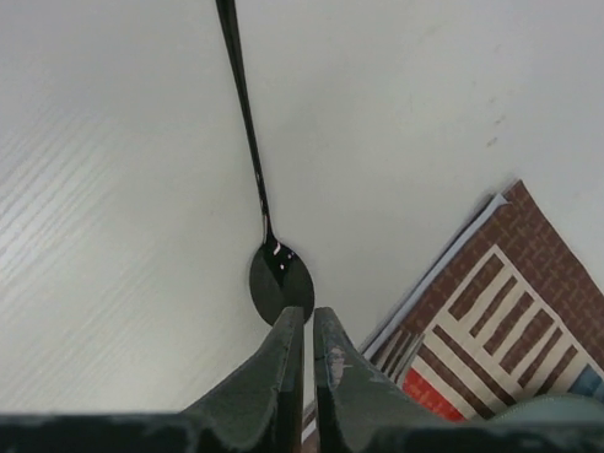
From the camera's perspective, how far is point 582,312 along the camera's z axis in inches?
16.17

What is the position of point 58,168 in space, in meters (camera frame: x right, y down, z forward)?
(-0.131, -0.031, 0.290)

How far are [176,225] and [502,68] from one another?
25.4 cm

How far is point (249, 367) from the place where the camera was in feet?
0.316

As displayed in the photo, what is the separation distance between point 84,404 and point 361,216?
202 mm

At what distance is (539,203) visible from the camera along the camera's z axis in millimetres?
397

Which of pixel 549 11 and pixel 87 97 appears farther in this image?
pixel 549 11

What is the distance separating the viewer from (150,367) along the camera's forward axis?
31.0 cm

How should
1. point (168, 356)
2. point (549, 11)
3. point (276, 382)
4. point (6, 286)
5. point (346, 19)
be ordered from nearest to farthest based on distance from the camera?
point (276, 382) → point (6, 286) → point (168, 356) → point (346, 19) → point (549, 11)

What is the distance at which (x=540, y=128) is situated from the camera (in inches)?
15.50

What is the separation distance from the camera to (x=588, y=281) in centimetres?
41.1

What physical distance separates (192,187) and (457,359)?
0.728ft

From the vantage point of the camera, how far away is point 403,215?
0.360 m

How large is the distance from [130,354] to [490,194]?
266mm

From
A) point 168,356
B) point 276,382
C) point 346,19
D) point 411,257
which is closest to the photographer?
point 276,382

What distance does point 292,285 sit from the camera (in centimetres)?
32.1

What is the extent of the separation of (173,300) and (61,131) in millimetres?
111

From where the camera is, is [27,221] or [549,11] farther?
[549,11]

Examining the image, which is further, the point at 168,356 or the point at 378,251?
the point at 378,251

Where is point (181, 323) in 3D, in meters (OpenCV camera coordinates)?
(-0.072, 0.058, 0.314)

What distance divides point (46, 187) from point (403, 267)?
0.225m

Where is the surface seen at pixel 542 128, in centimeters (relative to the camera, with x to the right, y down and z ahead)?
(17.9, -7.3, 39.4)

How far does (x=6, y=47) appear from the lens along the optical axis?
27.9 centimetres
